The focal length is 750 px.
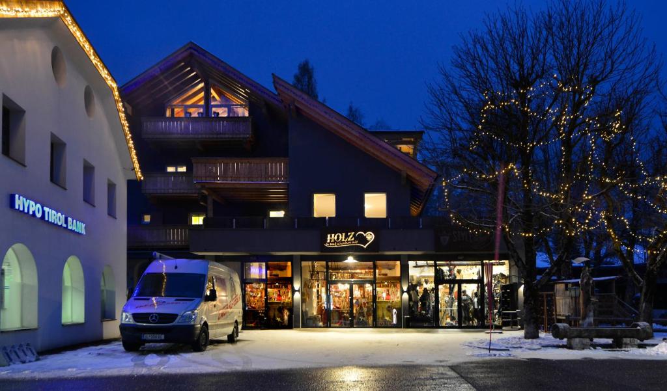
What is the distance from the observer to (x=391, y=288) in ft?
103

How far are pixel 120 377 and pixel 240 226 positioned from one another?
17.1 metres

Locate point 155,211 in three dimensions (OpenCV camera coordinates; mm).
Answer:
(-8559, 782, 36125)

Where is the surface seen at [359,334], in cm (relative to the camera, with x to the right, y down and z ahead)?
(96, 504, 2733)

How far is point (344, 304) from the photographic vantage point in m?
31.2

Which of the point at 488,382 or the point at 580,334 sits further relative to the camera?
the point at 580,334

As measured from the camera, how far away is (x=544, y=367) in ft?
47.1

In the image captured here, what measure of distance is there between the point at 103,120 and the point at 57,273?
6.93 m

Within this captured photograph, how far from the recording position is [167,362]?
15.7 meters

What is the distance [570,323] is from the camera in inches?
932

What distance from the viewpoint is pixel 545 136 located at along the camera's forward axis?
71.7 ft

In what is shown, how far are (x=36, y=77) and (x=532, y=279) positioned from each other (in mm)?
14994

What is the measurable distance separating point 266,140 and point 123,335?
61.9 feet

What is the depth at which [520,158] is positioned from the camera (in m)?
22.8

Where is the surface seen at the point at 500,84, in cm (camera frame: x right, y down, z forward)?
(501, -332, 2256)

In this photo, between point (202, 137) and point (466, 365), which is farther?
point (202, 137)

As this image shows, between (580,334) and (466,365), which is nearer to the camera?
(466,365)

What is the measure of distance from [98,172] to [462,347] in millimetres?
12534

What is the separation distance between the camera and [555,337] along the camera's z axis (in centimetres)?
1822

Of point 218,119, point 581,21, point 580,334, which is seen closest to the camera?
point 580,334

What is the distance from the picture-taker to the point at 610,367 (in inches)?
557

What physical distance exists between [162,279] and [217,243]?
9849 mm

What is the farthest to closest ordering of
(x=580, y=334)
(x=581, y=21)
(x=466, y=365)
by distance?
(x=581, y=21), (x=580, y=334), (x=466, y=365)
